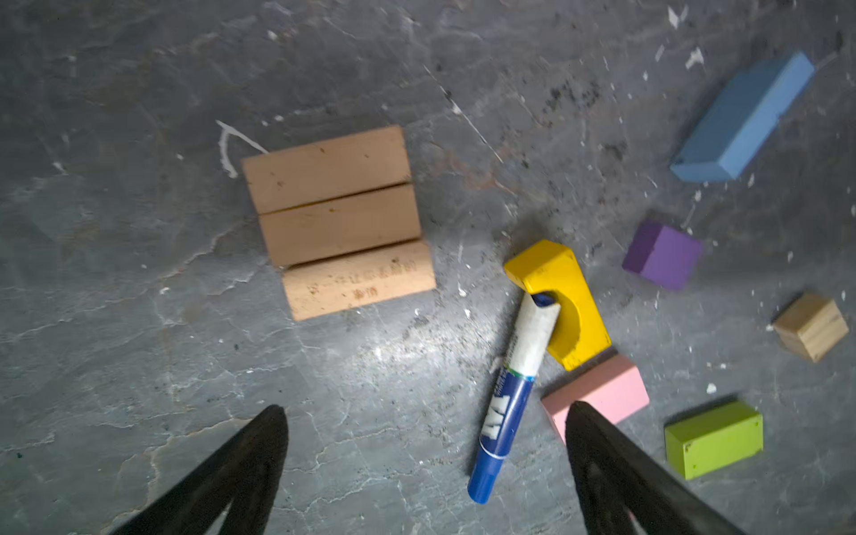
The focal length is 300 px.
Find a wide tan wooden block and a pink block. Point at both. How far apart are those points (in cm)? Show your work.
Wide tan wooden block: at (358, 279), depth ≈ 15.2 cm
Pink block: at (611, 387), depth ≈ 18.3 cm
Gap in the image plane ≈ 16.1 cm
Depth gap = 18.3 - 15.2 = 3.1 cm
Straight-line distance = √(gap in the image plane² + depth gap²) = √(16.1² + 3.1²) = 16.4 cm
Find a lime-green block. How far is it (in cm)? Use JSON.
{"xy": [718, 437], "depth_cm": 20.1}
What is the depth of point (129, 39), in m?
0.135
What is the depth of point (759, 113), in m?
0.147
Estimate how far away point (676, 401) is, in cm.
21.0
